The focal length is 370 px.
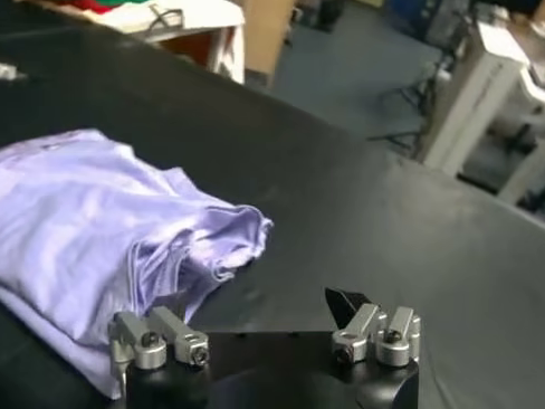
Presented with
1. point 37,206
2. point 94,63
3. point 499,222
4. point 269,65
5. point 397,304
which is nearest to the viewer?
point 37,206

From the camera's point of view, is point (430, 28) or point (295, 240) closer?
point (295, 240)

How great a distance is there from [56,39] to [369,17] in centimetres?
618.3

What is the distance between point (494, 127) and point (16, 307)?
3554mm

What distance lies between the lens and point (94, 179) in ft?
1.136

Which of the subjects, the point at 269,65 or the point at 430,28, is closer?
the point at 269,65

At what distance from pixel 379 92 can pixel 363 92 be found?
18.5 centimetres

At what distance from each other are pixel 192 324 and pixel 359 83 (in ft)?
11.349

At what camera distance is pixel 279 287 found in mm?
355

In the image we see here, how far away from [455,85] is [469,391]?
4.445 feet

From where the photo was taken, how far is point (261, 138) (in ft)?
1.864

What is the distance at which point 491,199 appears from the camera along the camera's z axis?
59.5 centimetres

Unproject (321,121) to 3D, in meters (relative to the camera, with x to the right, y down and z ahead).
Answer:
(0.084, -0.147, 0.663)

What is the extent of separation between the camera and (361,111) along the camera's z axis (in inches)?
115.17

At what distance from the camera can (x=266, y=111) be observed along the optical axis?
643 millimetres

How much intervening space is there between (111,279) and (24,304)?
66 millimetres

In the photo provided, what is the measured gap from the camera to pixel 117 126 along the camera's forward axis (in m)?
0.496

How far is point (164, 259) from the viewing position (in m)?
0.299

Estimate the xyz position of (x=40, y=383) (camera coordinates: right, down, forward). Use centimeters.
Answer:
(-15.6, 12.1, 23.2)

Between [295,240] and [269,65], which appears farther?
[269,65]

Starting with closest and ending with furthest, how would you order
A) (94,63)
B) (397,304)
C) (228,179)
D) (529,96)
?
(397,304) → (228,179) → (94,63) → (529,96)

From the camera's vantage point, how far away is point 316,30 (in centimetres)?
460.3

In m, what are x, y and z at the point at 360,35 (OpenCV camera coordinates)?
(1.120, -2.185, 4.885)
